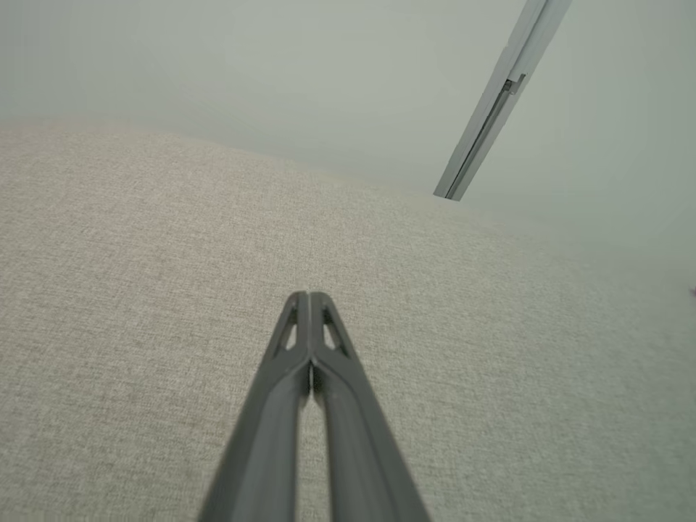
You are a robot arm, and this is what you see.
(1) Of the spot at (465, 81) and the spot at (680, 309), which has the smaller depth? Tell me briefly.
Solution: The closer one is the spot at (680, 309).
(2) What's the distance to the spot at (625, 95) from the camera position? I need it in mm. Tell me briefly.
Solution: It's about 646 mm away.
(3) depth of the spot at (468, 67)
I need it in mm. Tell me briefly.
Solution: Maybe 607 mm.
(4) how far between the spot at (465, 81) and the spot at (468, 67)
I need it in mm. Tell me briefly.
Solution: ~22 mm
